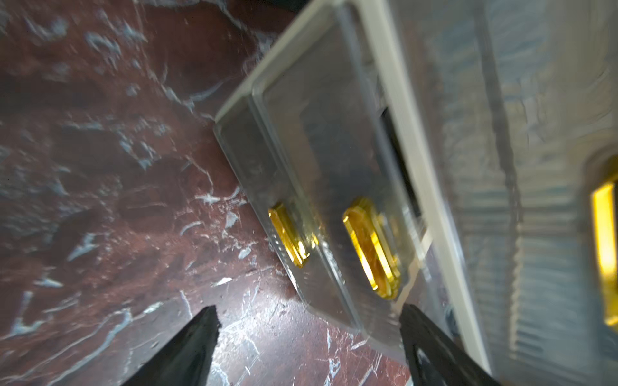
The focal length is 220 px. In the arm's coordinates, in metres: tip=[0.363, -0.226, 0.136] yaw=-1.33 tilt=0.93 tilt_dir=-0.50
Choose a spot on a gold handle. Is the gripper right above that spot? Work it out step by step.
Gold handle: pixel (277, 212)
Where the gripper would land: (214, 274)
Error right in the picture ~ 0.016 m
Error up in the picture ~ 0.045 m
Picture right, in the arm's axes = (cos(yaw), sin(yaw)) = (cos(-1.33), sin(-1.33)) = (0.238, -0.971)
Picture up, in the arm's axes = (-sin(yaw), cos(yaw)) = (0.971, 0.238)
Move = error right * picture right + error up * picture up = 0.016 * (0.238, -0.971) + 0.045 * (0.971, 0.238) = (0.048, -0.005) m
Target = tip + move = (0.363, -0.226) + (0.048, -0.005) = (0.411, -0.231) m
Distance to move = sqrt(0.048**2 + (-0.005)**2) = 0.048 m
Lined up (within 0.02 m)? 0.048 >= 0.02, so no
